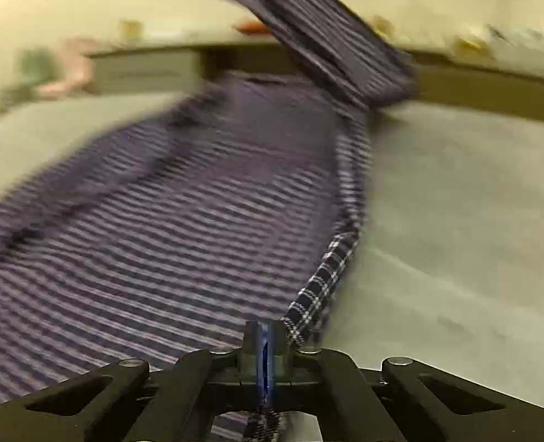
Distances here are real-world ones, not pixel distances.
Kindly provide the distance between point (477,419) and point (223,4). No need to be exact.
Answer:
~2.1 m
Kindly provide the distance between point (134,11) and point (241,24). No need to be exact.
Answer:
~0.7 m
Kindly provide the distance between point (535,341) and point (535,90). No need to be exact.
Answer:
~1.5 m
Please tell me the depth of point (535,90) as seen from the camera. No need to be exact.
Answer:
~1.3 m
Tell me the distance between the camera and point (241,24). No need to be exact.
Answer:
~1.7 m
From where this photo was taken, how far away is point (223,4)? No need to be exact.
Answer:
~1.8 m
